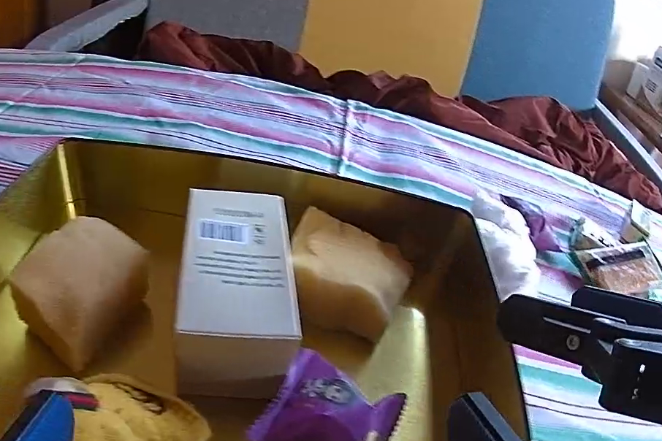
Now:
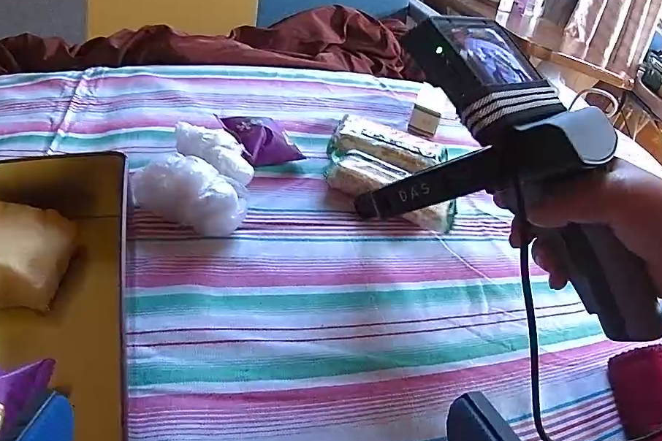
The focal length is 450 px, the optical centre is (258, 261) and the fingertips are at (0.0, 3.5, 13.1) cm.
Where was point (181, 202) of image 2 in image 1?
[499, 270]
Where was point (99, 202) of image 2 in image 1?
[439, 251]
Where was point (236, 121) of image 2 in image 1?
[515, 202]
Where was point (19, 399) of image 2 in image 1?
[381, 431]
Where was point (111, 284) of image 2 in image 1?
[427, 333]
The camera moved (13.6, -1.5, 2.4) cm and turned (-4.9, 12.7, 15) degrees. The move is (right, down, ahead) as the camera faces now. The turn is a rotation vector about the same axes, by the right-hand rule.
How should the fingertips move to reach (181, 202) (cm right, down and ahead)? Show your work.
Same point in image 1: (499, 270)
Lens distortion: too large to triangulate
Depth ≈ 27.0 cm
Right of the camera = (x - centre x) · depth / focal length = (181 - 258) · 27.0 / 450 = -4.6 cm
Down from the camera = (y - centre y) · depth / focal length = (202 - 261) · 27.0 / 450 = -3.5 cm
Offset = (right, down, depth) - fingertips = (-4.6, -3.5, 27.0) - (0.0, 3.5, 13.1) = (-4.6, -7.0, 13.9) cm
Between the fingers? no
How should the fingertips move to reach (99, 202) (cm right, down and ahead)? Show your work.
Same point in image 1: (439, 251)
Lens distortion: small
With the camera's turn undone = (439, 251) rotated by (4.9, -12.7, -15) degrees = (320, 183)
Disparity in x = 320 - 99 = 221 px
Pixels from centre = 320 - 258 = 62 px
Depth = (focal length · move right - pixels from centre · move ahead) / disparity = (450 · 13.6 - 62 · 2.4) / 221 = (6120 - 148.8) / 221 = 5971.2 / 221 = 27.0 cm
Right of the camera ≈ -10.0 cm
Down from the camera ≈ -3.7 cm
Offset = (right, down, depth) - fingertips = (-10.0, -3.7, 27.0) - (0.0, 3.5, 13.1) = (-10.0, -7.2, 13.9) cm
Between the fingers? no
